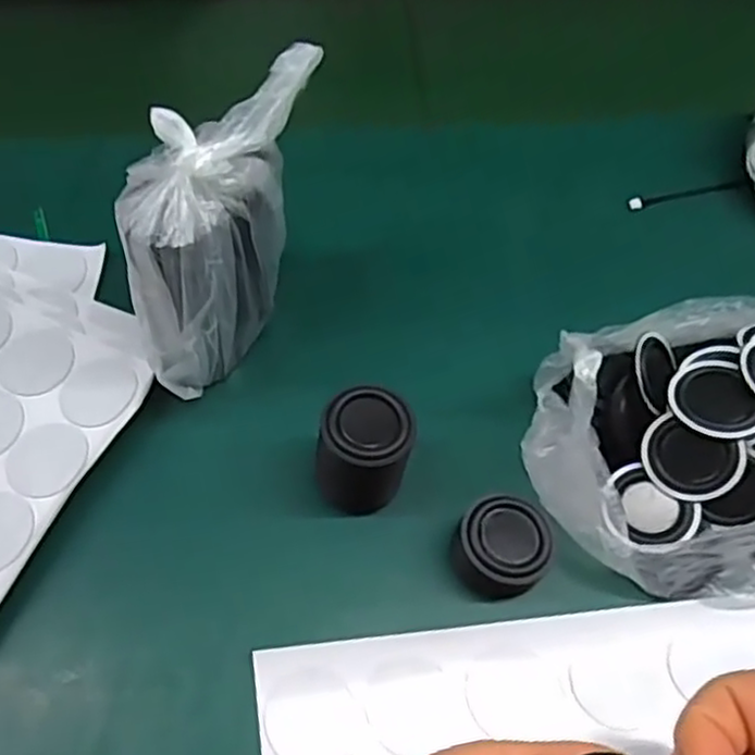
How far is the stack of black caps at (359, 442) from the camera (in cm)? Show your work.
Edge pixels: (365, 385), (365, 514)
Real size ≈ 5.8 cm
Size in the image = 514 - 385 = 129 px
Focal length ≈ 750 px
Depth = focal length · real size / size in the image = 750 · 5.8 / 129 = 33.7 cm
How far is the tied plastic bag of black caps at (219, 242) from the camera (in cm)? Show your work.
Edge pixels: (282, 52), (215, 383)
Real size ≈ 15.6 cm
Size in the image = √((282 - 215)² + (383 - 52)²) = 338 px
Depth = focal length · real size / size in the image = 750 · 15.6 / 338 = 34.6 cm
